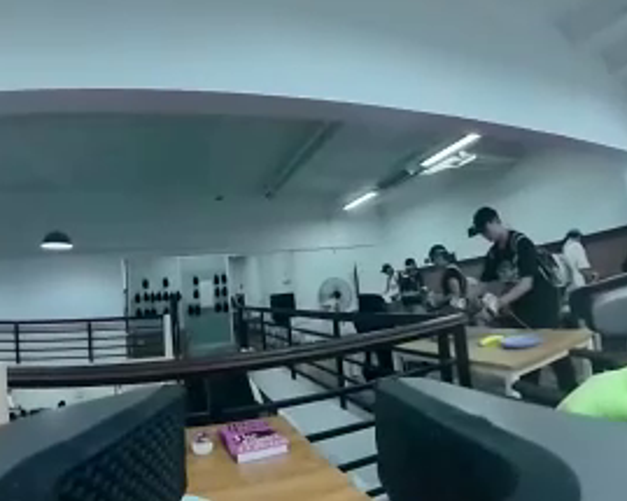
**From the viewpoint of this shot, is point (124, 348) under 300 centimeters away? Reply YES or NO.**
NO

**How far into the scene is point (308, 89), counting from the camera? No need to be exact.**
about 164 centimeters

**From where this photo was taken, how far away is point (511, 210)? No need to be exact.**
about 495 centimeters

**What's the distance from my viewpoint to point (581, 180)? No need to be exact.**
about 411 centimeters

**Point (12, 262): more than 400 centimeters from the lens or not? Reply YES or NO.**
YES

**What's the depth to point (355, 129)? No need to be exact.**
about 462 centimeters

